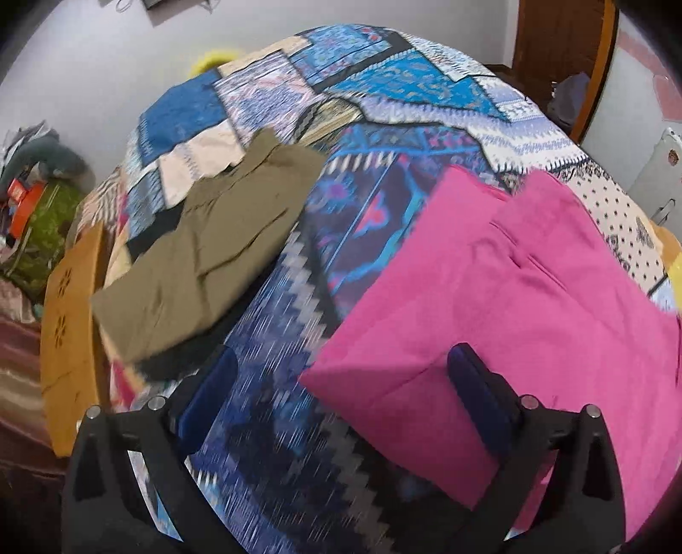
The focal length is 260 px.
Prompt: What's the front-to-back distance from the spot at x=387, y=232 to the patchwork bedspread at pixel x=384, y=85, relative to the camera? Answer in a sentence.
Response: I'd say 2.8 inches.

Prompt: How much distance separates the camera from the spot at x=489, y=323? Tell me briefly.
Response: Maybe 4.4 inches.

Prompt: Check whether the distance from the camera to the spot at x=332, y=421 is below 3 inches. (Y/N)
Response: N

Prompt: The spot at x=261, y=124 or the spot at x=349, y=298, farther from camera? Answer in a sentence.
Response: The more distant is the spot at x=261, y=124.

Prompt: What distance separates the spot at x=161, y=208 from the camera? Tell me briefly.
Response: Around 13.6 inches.

Prompt: What's the depth to the spot at x=212, y=119? Tell me briefly.
Response: About 16.0 inches from the camera.

Prompt: Can you estimate how far the patchwork bedspread at pixel x=384, y=85 is from the spot at x=489, y=323? Answer in a sentence.
Response: I'd say 12.0 inches.

